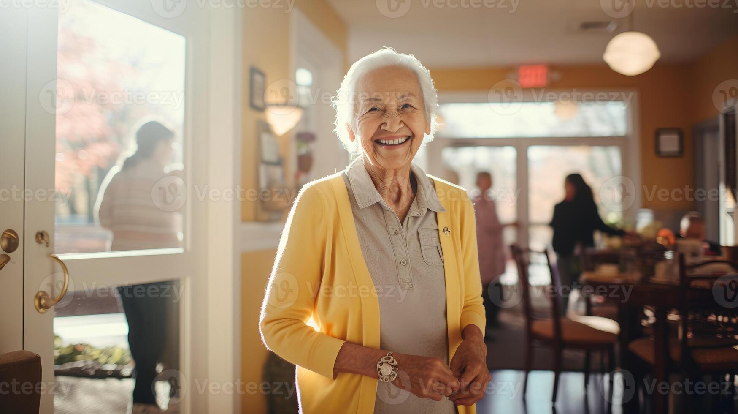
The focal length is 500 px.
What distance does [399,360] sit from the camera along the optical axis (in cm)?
108

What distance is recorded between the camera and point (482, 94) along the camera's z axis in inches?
255

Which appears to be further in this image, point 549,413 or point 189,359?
point 549,413

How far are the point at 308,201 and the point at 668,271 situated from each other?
2.63 meters

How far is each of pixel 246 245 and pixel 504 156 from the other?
471 cm

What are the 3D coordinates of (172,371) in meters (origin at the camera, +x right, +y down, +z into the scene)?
(-0.96, 0.80, 2.42)

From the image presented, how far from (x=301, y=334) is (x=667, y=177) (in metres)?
6.41

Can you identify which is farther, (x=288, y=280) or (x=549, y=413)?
(x=549, y=413)

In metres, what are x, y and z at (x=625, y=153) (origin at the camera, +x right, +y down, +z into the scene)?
(3.32, -0.69, 6.42)

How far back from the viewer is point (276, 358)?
2.89 m

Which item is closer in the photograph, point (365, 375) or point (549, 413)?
point (365, 375)

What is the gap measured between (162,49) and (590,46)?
4.89 metres

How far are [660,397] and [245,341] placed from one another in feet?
7.43

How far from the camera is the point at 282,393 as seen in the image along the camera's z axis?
2.90 meters

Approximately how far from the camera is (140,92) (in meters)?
2.21

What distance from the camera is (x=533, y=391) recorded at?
3.58 metres

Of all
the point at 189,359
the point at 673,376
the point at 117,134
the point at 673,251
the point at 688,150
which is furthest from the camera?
the point at 688,150

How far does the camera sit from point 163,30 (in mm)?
2334

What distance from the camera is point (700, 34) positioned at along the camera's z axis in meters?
5.12

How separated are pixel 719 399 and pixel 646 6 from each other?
325cm

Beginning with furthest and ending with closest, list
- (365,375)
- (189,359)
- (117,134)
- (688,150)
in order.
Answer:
(688,150), (189,359), (117,134), (365,375)

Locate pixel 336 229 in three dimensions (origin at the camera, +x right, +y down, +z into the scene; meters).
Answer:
(-0.08, 0.05, 1.20)

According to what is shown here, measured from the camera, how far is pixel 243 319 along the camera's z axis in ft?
8.93
